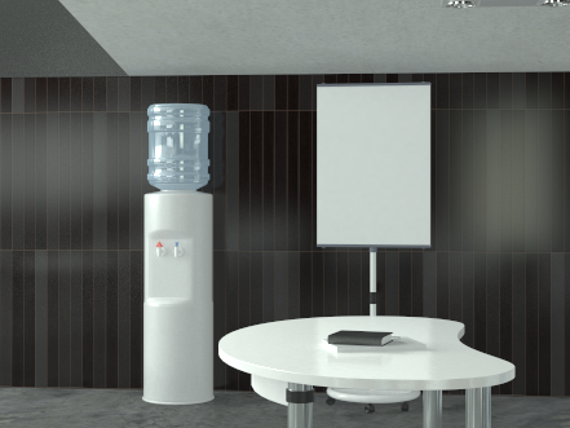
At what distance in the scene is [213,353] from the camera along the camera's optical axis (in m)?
7.22

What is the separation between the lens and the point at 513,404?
6.79 m

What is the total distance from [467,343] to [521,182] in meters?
1.04

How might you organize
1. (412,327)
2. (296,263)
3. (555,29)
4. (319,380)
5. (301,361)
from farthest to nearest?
(296,263)
(555,29)
(412,327)
(301,361)
(319,380)

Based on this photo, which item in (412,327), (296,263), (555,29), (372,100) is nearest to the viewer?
(412,327)

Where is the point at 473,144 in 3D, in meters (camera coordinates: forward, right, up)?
(7.02, 1.16, 0.43)

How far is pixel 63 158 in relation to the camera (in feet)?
23.9

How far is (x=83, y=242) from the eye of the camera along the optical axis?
23.9 feet

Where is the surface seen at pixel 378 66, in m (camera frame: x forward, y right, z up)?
(6.92, 0.56, 0.89)

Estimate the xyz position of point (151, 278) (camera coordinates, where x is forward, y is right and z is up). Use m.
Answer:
(6.83, -0.79, -0.38)

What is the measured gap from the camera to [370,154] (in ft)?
21.9

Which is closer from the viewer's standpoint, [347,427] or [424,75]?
[347,427]

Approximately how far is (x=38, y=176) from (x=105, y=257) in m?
0.68

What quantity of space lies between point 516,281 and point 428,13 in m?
1.95

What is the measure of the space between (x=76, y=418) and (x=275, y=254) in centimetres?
161

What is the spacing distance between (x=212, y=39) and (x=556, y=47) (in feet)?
6.35

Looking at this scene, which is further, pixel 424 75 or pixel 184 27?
pixel 424 75

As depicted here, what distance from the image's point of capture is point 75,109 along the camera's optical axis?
7268 millimetres

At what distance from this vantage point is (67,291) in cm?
730

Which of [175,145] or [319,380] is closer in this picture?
[319,380]

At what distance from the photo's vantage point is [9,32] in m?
7.31

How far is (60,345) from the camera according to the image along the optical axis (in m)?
7.31

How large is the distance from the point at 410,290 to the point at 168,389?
1.59 m
